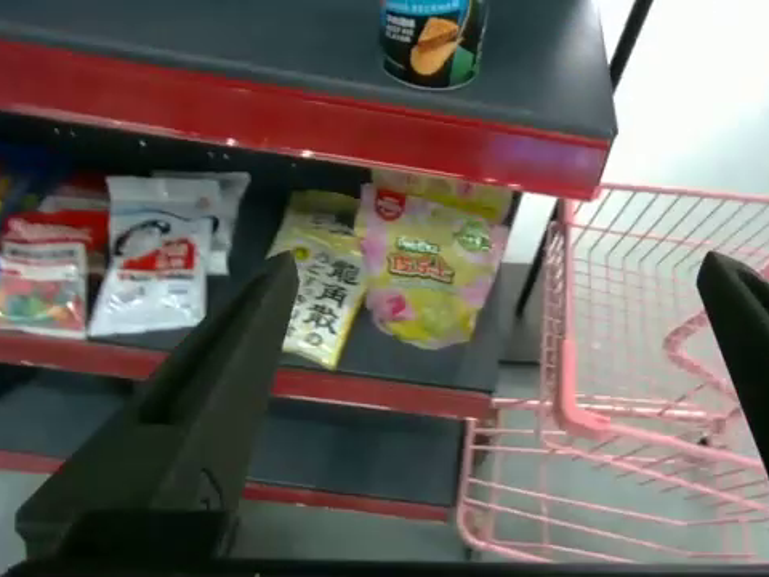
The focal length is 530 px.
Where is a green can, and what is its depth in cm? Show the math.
Position in the image: (433, 29)
Edges: (382, 44), (481, 44)
Apparent size = 481 - 382 = 99 px
True size ~ 5.8 cm
Distance = focal length * true size / apparent size = 530 * 5.8 / 99 = 31.1 cm
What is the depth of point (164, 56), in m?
0.30
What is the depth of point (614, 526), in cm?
105.6
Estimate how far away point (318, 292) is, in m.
0.70
